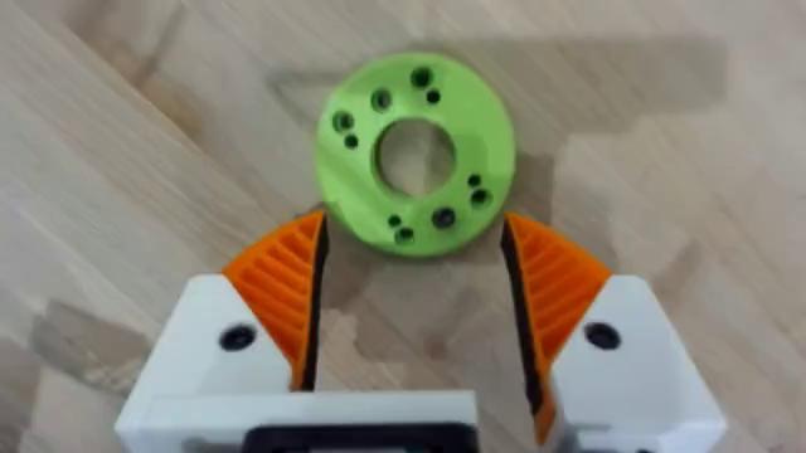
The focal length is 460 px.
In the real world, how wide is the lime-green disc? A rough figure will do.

It measures about 9 centimeters.

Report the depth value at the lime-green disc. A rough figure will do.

It's about 19 centimeters away.

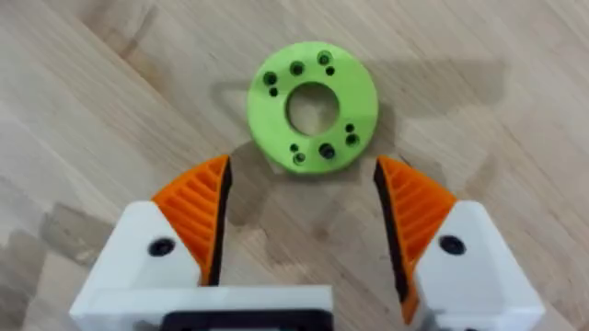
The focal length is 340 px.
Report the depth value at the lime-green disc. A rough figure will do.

It's about 22 centimeters away.

